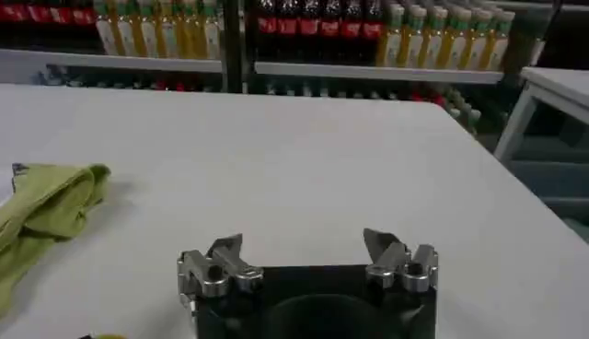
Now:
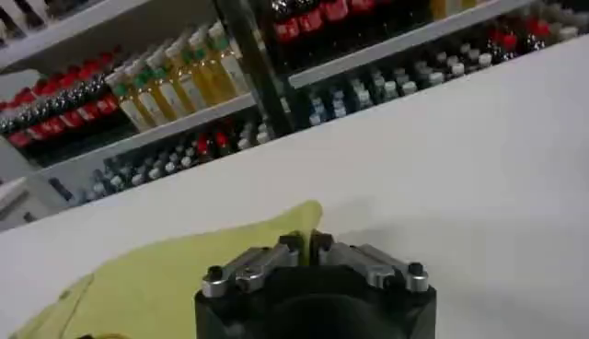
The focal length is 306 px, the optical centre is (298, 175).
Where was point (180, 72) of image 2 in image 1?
[165, 19]
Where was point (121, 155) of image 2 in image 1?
[72, 67]
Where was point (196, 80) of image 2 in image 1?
[177, 32]
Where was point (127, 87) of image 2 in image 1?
[109, 10]
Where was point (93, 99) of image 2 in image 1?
[72, 5]
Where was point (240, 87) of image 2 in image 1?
[213, 54]
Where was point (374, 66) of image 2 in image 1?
[324, 82]
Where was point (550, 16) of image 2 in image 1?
[452, 98]
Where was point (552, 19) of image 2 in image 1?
[451, 100]
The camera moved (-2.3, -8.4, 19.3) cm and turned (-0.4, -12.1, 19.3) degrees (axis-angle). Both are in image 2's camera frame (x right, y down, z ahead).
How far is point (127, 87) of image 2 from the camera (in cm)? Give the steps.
In image 1: (109, 10)
Lens distortion: small
With the camera's turn undone = (109, 10) rotated by (0.4, 12.1, -19.3) degrees = (150, 80)
Parallax in x = 150 - 127 = 23 px
Pixels from centre = 150 - 298 = -148 px
Depth = (focal length * move right - pixels from centre * move ahead) / parallax = (306 * (-2.3) - (-148) * 19.3) / 23 = (-703.8 - (-2856.4)) / 23 = 2152.6 / 23 = 93.6 cm
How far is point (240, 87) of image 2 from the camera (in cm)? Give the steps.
In image 1: (213, 54)
Lens distortion: small
With the camera's turn undone = (213, 54) rotated by (0.4, 12.1, -19.3) degrees = (245, 80)
Parallax in y = 80 - 87 = -7 px, too small to triangulate
Estimated depth: about 91.9 cm
